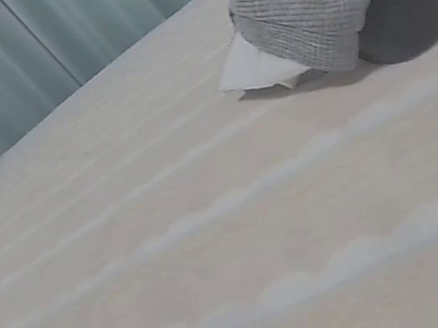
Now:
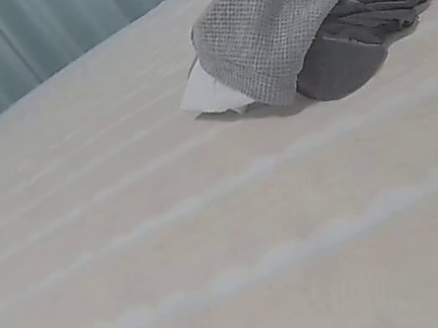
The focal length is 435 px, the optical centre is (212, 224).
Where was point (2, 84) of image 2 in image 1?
[45, 89]
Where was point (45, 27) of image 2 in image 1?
[81, 30]
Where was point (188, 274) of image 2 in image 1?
[234, 283]
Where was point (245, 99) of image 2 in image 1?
[296, 67]
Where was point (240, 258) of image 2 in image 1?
[302, 261]
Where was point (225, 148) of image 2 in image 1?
[275, 127]
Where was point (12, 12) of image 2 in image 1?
[49, 16]
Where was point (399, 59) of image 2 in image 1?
out of view
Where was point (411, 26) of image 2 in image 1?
out of view
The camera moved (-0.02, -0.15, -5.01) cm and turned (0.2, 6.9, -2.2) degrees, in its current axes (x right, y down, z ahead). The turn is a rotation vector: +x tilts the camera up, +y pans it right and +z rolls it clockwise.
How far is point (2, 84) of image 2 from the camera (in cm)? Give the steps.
Match in image 1: (45, 89)
Lens distortion: too large to triangulate
Depth by eye ~ 155.0 cm
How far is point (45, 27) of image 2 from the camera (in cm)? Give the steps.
Match in image 1: (81, 30)
Lens distortion: too large to triangulate
Depth by eye ~ 142.4 cm
